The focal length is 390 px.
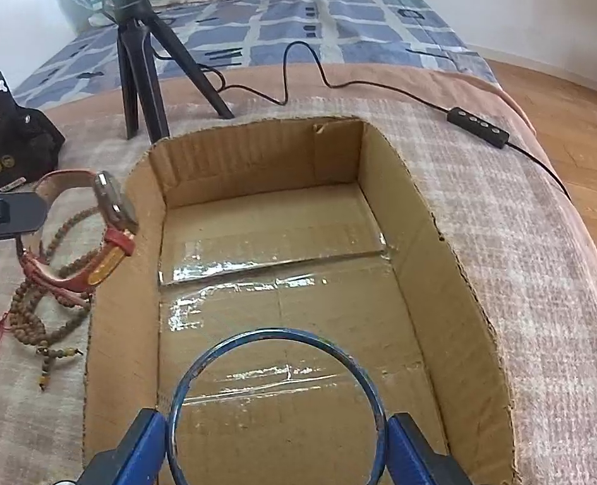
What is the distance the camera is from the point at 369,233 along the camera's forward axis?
26.7 centimetres

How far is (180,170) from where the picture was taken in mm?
279

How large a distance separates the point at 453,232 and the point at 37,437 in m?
0.32

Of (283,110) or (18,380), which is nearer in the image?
(18,380)

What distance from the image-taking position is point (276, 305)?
0.766ft

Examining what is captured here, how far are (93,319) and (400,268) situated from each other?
0.587 feet

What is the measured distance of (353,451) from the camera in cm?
17.2

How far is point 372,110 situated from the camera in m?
0.40

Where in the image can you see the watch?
(112, 231)

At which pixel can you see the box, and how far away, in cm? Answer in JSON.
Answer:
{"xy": [465, 293], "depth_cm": 16.9}

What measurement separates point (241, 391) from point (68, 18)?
1.23 meters

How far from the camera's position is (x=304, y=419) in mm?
185

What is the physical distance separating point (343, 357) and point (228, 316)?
0.12 m

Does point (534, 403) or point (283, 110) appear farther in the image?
point (283, 110)

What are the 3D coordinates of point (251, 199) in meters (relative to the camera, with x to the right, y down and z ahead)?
(-0.036, -0.033, 0.299)

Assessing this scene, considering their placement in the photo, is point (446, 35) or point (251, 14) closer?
point (446, 35)

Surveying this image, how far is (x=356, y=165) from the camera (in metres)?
0.29

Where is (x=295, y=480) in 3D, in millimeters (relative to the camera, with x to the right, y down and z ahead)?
(0, 115, 163)

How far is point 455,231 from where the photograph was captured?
0.905ft
